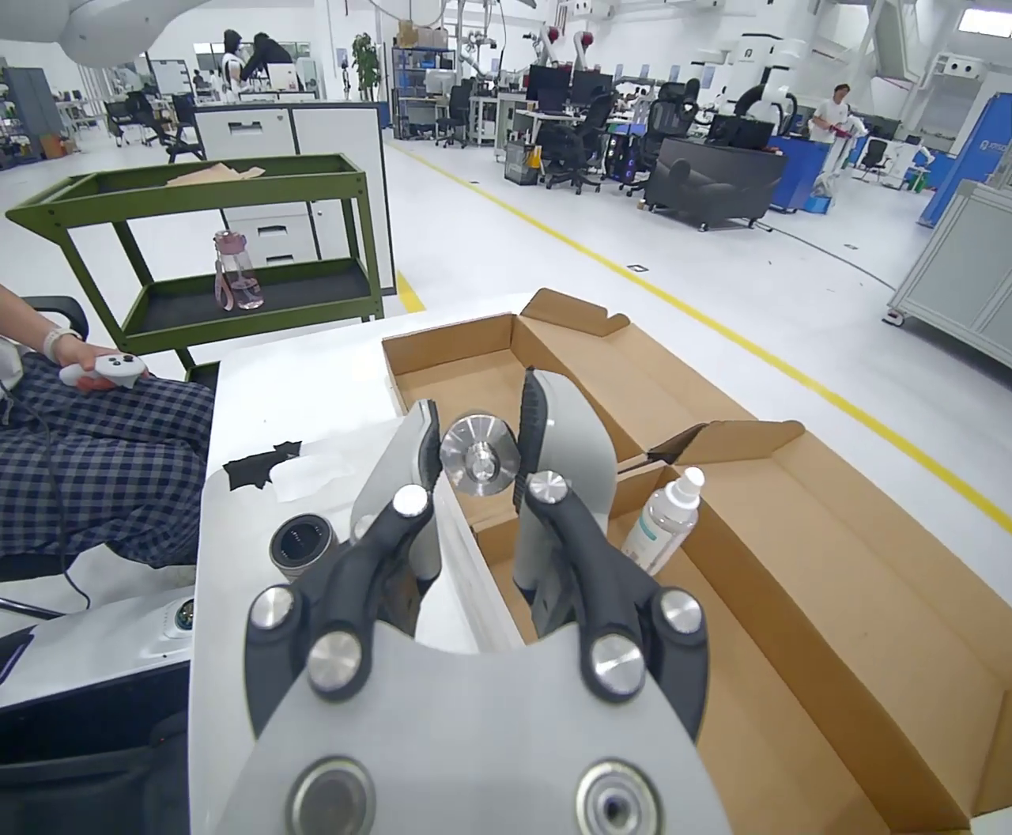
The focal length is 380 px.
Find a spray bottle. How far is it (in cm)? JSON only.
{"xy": [661, 519], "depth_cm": 30.2}
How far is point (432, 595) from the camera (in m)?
0.353
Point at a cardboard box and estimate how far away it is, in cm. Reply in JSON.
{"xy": [870, 569], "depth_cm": 34.9}
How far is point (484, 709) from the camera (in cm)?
5.3
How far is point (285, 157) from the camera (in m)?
1.089
